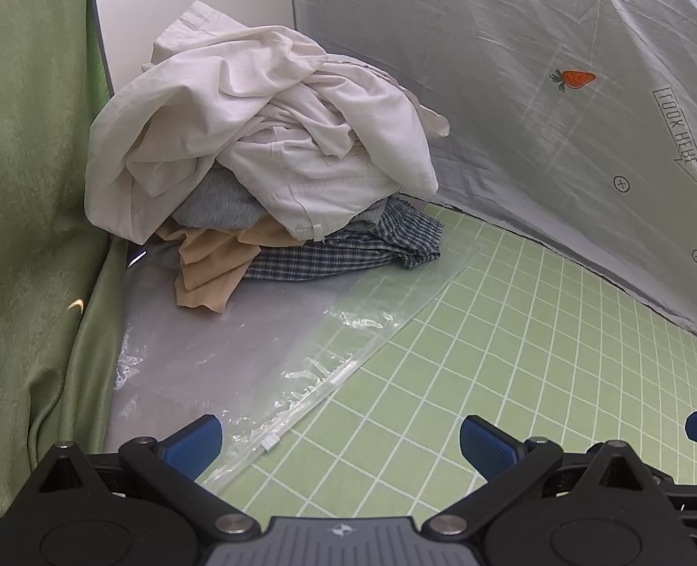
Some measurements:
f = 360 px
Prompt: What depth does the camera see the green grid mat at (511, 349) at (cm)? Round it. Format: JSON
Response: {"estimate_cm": 38}

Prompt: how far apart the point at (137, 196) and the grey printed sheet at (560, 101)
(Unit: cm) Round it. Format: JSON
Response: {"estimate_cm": 59}

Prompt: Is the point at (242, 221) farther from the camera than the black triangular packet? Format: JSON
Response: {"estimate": null}

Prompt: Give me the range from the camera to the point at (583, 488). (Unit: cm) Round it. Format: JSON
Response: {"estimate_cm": 6}

